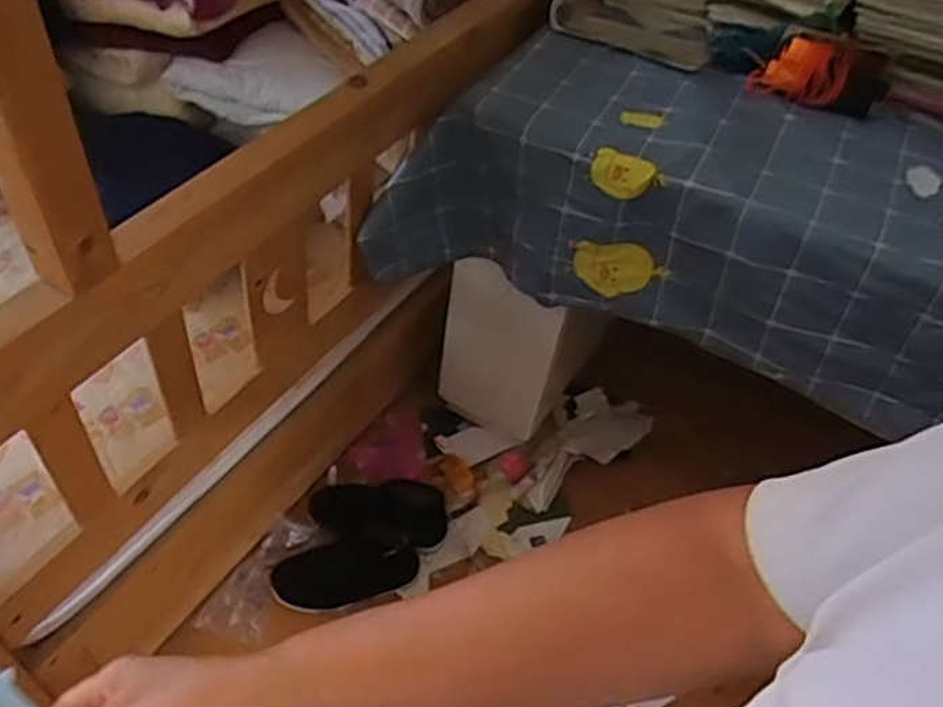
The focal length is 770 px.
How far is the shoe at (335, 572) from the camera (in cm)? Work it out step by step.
Edge pixels: (273, 594), (418, 555)
Real size across the line of sight ≈ 28.1 cm
Apparent size = √((418 − 273)² + (594 − 555)²) = 150 px
Distance from the camera = focal length × real size ÷ apparent size = 770 × 28.1 ÷ 150 = 144.2 cm
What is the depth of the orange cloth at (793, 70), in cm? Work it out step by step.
Edge pixels: (752, 72), (837, 99)
Real size across the line of sight ≈ 13.7 cm
Apparent size = √((837 − 752)² + (99 − 72)²) = 89 px
Distance from the camera = focal length × real size ÷ apparent size = 770 × 13.7 ÷ 89 = 118.5 cm
